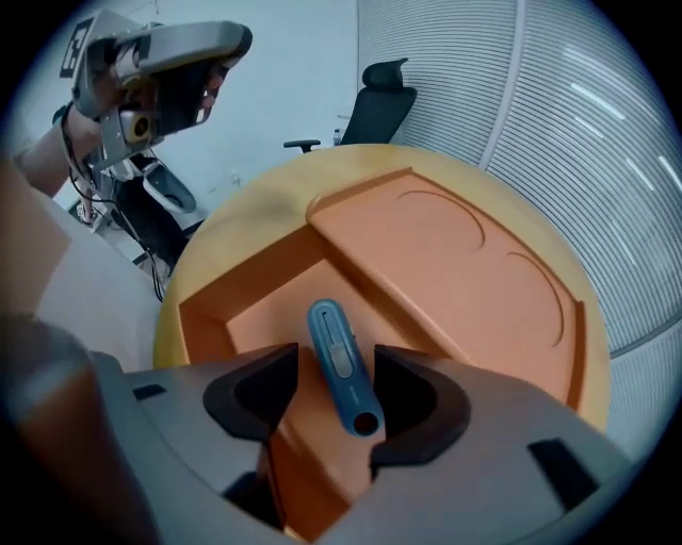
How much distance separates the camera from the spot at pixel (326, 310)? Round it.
Roughly 4 in.
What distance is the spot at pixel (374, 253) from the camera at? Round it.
Roughly 4 in.
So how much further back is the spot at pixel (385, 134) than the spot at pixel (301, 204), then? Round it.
Roughly 15 in.
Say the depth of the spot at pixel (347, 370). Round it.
Roughly 3 in.
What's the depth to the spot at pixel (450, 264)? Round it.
Roughly 4 in.
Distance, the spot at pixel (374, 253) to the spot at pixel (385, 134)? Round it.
Roughly 34 in.
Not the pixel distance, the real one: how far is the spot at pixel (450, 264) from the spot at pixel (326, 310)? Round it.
Roughly 4 in.
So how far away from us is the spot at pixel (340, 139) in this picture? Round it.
Roughly 47 in.
